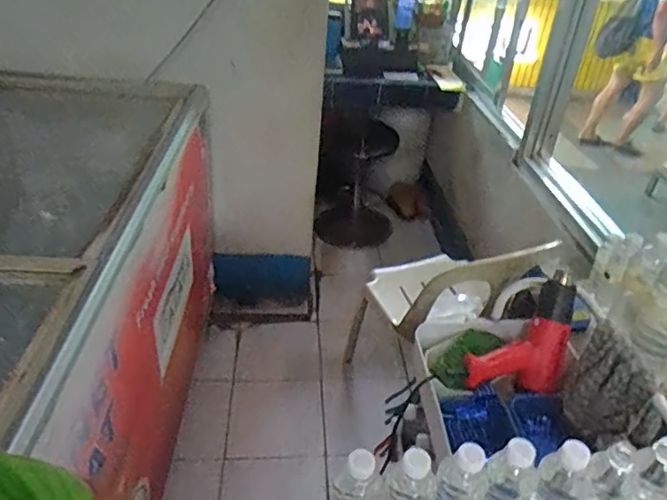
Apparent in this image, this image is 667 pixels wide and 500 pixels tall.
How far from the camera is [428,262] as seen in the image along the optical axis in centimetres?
166.3

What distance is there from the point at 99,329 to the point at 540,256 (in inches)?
42.23

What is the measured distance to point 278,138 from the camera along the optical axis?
80.12 inches

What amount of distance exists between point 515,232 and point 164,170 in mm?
1201

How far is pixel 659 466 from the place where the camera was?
578mm

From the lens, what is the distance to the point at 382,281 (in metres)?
1.67

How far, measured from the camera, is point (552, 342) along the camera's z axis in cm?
96.6

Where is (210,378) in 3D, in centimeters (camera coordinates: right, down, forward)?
(-38.3, 39.9, 169.7)

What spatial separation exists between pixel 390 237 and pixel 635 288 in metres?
1.50

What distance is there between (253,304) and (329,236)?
52.7cm

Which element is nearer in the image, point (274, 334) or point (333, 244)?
point (274, 334)

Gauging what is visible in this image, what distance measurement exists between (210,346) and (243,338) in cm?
25.5

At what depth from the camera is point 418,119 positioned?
2421mm

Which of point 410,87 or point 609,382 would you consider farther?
point 410,87

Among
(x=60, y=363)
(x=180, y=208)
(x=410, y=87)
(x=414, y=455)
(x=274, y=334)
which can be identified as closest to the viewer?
(x=414, y=455)

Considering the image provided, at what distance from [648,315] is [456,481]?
23.32 inches

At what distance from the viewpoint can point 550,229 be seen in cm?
173.2

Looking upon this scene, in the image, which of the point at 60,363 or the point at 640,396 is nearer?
the point at 60,363

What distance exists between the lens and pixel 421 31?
8.046ft

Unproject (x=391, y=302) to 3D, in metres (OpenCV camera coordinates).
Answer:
(0.178, 0.162, 1.685)

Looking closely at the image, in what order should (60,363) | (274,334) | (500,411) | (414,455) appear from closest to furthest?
(414,455), (60,363), (500,411), (274,334)

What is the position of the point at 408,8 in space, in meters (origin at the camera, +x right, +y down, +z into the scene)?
(0.326, -1.055, 2.392)

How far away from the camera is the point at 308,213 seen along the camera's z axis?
7.086 ft
